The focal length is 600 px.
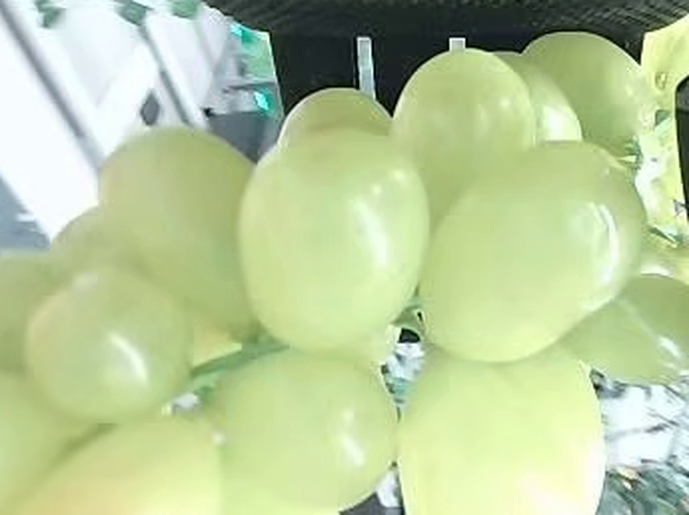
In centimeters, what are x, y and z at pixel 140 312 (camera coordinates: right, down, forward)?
(-2.4, 0.6, 7.9)

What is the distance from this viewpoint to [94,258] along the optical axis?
0.293 feet

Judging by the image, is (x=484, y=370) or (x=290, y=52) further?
(x=290, y=52)

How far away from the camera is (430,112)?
0.078m

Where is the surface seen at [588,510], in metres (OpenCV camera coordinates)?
(0.034, 0.035, 0.082)

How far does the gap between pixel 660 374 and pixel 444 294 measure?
3.7 centimetres

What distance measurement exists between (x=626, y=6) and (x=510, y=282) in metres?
0.041

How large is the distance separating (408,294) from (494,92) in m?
0.029

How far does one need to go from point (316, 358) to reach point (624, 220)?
0.042 m

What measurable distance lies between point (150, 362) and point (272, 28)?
5.3cm

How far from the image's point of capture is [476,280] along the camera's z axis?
73mm

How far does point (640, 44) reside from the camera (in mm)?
93

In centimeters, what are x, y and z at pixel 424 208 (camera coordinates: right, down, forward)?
(1.0, -0.6, 7.5)

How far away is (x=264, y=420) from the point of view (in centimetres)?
7.8

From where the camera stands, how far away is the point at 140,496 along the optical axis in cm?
7.4

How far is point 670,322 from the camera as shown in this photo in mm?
81

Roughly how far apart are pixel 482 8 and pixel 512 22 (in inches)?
0.44

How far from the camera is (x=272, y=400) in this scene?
0.078m

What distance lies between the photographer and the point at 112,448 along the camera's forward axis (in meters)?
0.075
